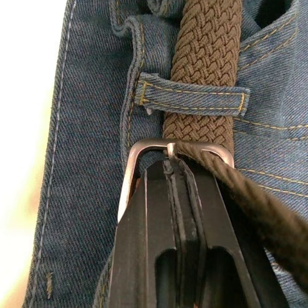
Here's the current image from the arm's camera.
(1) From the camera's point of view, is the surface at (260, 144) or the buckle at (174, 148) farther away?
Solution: the surface at (260, 144)
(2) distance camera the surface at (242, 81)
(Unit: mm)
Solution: 115 millimetres
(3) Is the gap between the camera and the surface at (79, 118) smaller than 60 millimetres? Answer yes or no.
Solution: no
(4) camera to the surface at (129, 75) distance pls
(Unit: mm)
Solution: 107 millimetres
